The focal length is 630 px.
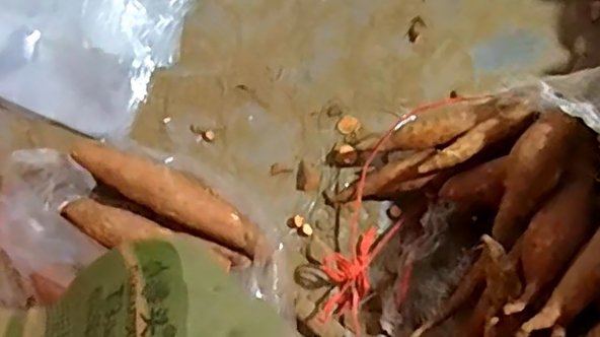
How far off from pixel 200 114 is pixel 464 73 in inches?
10.22

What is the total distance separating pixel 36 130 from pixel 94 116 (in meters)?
0.053

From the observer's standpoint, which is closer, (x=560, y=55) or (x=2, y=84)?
(x=2, y=84)

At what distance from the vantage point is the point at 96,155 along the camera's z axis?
483 millimetres

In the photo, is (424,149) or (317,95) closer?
(424,149)

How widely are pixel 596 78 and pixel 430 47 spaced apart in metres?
0.182

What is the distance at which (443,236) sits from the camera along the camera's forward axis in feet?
1.780

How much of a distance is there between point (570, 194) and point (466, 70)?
20.3 centimetres

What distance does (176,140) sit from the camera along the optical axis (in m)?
0.577

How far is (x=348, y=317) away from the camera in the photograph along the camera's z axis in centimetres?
52.1

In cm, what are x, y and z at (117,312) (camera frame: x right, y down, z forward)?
(-7.5, 5.9, 25.7)

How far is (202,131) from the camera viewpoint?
58.2cm

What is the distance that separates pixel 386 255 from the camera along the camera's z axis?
55.7 cm

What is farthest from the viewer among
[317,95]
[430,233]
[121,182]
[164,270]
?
[317,95]

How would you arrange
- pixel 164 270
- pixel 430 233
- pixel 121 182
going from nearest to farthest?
1. pixel 164 270
2. pixel 121 182
3. pixel 430 233

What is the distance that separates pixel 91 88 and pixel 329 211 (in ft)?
0.800

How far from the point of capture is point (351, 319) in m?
0.520

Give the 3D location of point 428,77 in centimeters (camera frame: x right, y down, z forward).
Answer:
(12.5, -8.8, 61.3)

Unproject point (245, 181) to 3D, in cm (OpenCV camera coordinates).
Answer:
(-4.9, 1.1, 56.8)

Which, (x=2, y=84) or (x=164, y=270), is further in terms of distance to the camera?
(x=2, y=84)

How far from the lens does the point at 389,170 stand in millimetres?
541

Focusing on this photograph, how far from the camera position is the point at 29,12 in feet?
1.937

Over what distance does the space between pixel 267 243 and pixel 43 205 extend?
178mm
